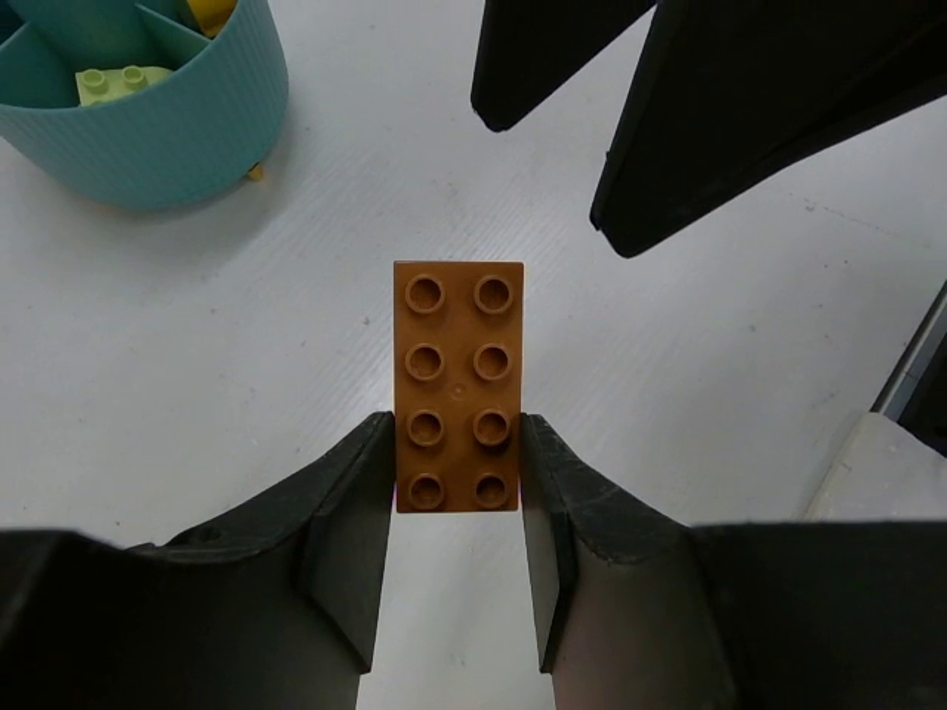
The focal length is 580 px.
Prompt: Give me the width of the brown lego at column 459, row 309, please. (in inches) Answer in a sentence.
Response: The width across the brown lego at column 459, row 309 works out to 1.2 in.

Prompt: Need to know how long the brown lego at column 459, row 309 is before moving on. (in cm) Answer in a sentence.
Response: Tip to tip, the brown lego at column 459, row 309 measures about 6.2 cm.

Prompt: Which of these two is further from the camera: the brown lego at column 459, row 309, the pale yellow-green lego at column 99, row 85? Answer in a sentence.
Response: Depth comparison of the brown lego at column 459, row 309 and the pale yellow-green lego at column 99, row 85: the farther is the pale yellow-green lego.

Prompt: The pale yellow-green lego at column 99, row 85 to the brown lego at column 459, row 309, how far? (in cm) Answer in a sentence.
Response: A straight line from the pale yellow-green lego at column 99, row 85 to the brown lego at column 459, row 309 would be 22.5 cm long.

